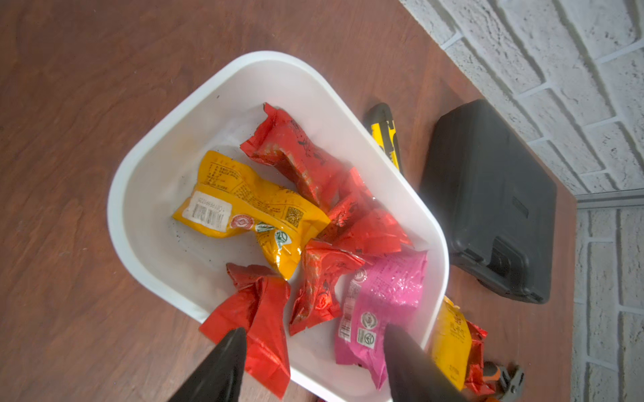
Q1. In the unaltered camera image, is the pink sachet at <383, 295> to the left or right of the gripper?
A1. right

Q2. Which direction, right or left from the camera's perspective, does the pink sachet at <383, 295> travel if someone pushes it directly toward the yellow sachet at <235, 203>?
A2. left

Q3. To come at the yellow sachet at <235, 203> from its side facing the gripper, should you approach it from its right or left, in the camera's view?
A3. right

